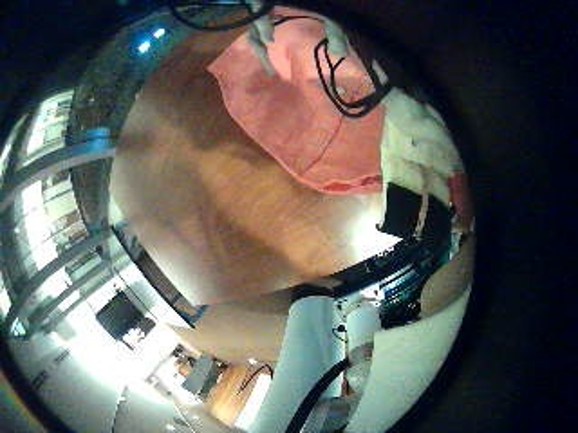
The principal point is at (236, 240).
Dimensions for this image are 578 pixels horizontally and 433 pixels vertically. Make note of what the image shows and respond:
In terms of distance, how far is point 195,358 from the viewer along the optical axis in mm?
5523

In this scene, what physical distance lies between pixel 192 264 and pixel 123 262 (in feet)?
2.53

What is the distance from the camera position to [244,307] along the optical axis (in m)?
1.67

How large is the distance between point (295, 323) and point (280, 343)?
55.86 inches

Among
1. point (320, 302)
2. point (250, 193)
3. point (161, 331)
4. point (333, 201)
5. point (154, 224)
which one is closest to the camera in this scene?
point (333, 201)

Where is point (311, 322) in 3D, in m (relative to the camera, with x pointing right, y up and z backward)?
(0.565, -0.608, -0.819)

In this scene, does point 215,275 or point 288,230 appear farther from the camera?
point 215,275

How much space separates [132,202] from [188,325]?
0.75m

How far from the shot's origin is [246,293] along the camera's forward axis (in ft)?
1.07

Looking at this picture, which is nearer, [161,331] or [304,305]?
[304,305]

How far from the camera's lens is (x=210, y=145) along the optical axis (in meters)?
0.20

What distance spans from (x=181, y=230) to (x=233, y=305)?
5.678 ft

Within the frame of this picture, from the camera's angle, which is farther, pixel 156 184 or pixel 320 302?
pixel 320 302

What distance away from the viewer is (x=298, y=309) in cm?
101.1

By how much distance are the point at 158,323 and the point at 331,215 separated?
22.297ft

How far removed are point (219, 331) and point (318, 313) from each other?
230.8 centimetres

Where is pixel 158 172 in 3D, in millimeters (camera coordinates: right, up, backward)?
(-177, 157, -266)

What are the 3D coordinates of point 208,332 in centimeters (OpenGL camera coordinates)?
(-63.3, -223.7, -282.2)

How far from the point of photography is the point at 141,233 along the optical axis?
0.42m

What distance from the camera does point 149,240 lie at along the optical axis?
41.5cm

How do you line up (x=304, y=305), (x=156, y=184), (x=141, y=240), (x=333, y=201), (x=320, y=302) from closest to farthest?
1. (x=333, y=201)
2. (x=156, y=184)
3. (x=141, y=240)
4. (x=320, y=302)
5. (x=304, y=305)

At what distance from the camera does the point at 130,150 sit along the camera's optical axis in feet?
0.89

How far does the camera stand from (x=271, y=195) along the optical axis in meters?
0.20
